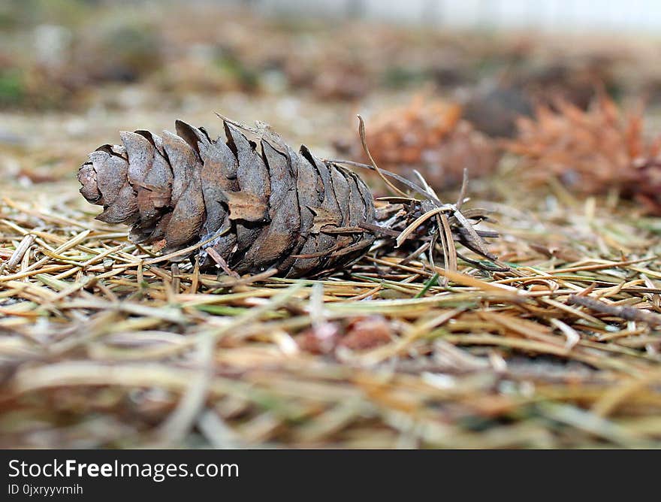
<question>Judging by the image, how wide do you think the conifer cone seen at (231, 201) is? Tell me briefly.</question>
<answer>Something like 0.031 m.</answer>
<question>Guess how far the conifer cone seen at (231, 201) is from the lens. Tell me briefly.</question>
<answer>0.178 m, roughly.</answer>
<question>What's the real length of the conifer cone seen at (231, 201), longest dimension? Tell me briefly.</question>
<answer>0.067 m end to end.</answer>
